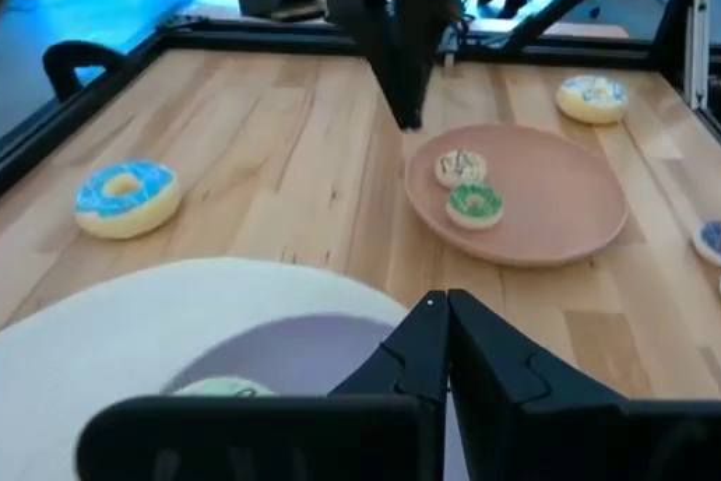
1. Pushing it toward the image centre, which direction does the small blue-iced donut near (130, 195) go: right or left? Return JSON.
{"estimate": "right"}
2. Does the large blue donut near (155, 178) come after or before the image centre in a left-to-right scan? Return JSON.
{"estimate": "before"}
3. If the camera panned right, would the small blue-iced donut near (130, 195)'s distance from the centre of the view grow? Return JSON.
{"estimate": "yes"}
